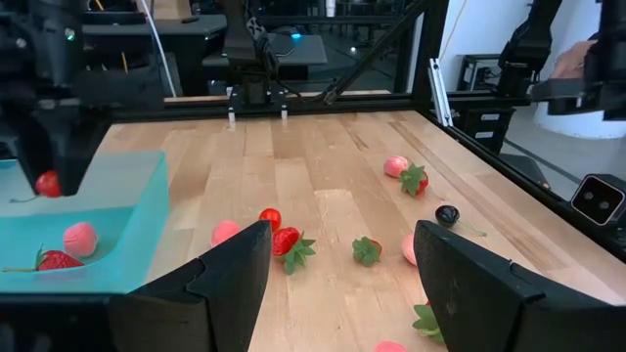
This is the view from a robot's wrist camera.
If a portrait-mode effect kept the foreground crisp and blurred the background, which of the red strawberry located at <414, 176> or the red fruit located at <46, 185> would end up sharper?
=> the red fruit
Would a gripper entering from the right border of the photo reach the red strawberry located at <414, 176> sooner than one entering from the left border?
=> yes
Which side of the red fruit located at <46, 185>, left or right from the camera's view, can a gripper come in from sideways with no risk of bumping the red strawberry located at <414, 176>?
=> left
